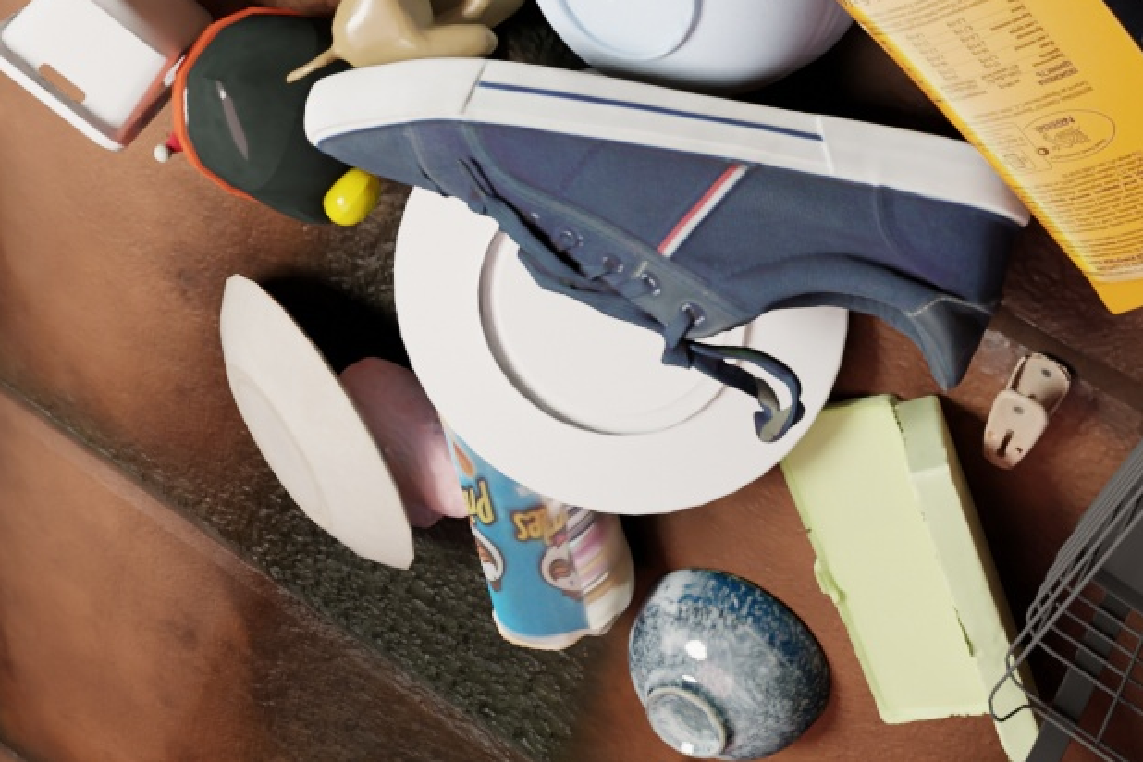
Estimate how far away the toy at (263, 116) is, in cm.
82.1
